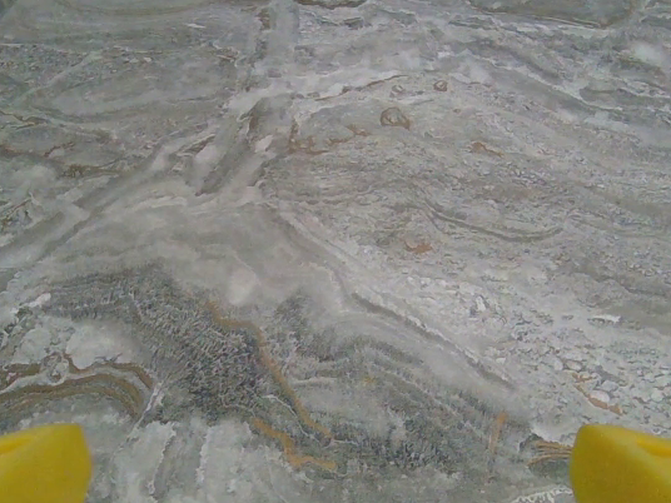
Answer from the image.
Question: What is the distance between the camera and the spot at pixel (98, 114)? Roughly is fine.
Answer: approximately 236 millimeters

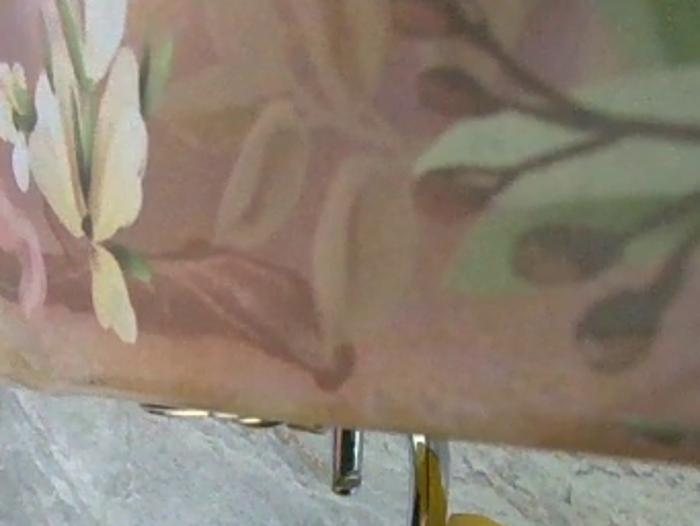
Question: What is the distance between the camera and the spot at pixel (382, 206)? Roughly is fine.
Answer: approximately 50 millimeters

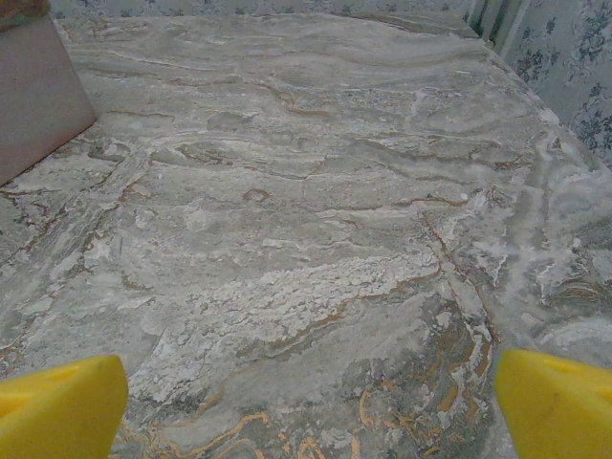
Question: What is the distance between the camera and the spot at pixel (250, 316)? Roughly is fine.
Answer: approximately 170 millimeters

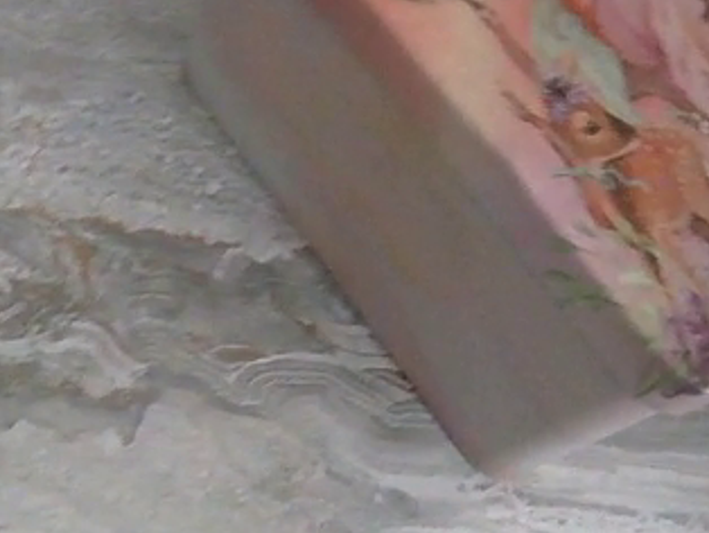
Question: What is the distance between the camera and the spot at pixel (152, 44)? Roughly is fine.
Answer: approximately 294 millimeters

